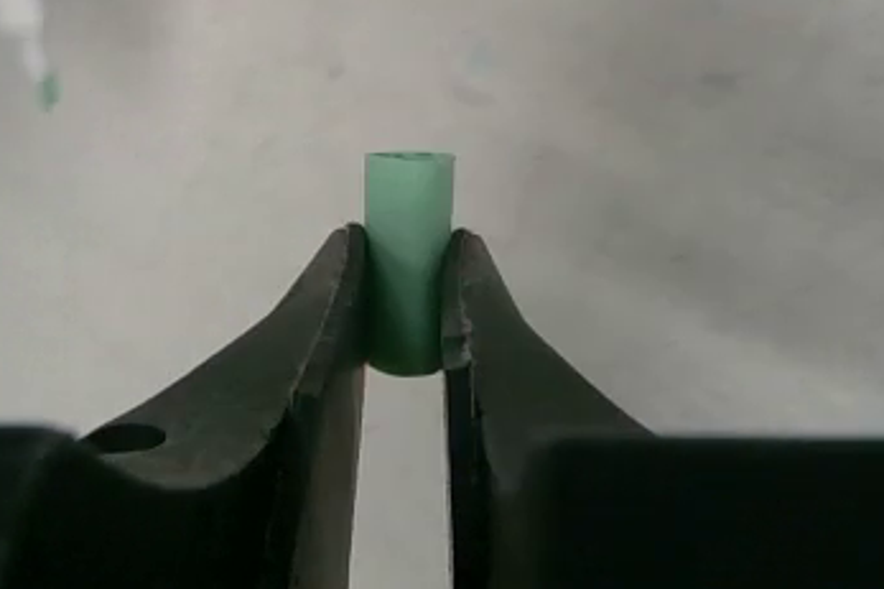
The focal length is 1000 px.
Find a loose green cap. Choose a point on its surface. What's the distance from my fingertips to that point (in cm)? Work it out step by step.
Where the fingertips would meet: pixel (409, 258), depth ~ 14.9 cm
Loose green cap: pixel (406, 215), depth ~ 13.9 cm
Ahead = object depth - fingertip depth = 13.9 - 14.9 = -1.0 cm
Right of the fingertips ~ 0.0 cm
Down from the fingertips ~ -0.7 cm
Distance = sqrt(ahead**2 + right**2 + down**2) = sqrt((-1.0)**2 + 0.0**2 + (-0.7)**2) = 1.2 cm
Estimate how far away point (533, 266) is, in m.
0.234
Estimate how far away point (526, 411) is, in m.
0.084
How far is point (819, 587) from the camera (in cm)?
3.1
